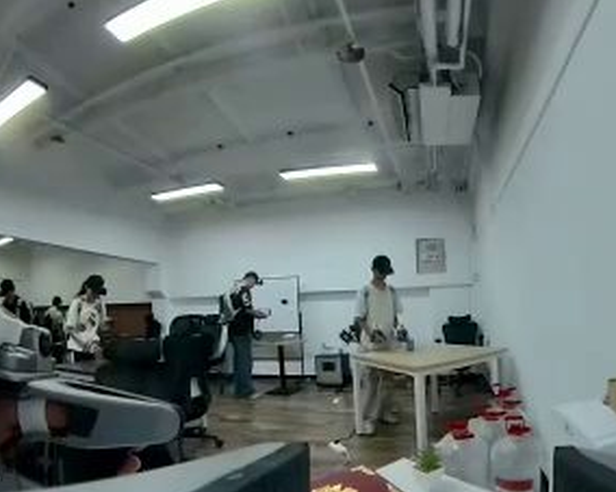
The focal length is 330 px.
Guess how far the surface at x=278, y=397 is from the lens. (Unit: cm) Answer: 431.5 cm
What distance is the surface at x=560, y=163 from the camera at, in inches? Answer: 47.3 in
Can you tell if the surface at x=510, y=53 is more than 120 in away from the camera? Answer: no
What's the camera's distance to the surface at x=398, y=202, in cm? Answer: 507.0 cm
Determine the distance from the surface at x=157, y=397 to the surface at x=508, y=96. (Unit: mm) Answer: 2991 mm
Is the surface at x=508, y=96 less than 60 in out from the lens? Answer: no
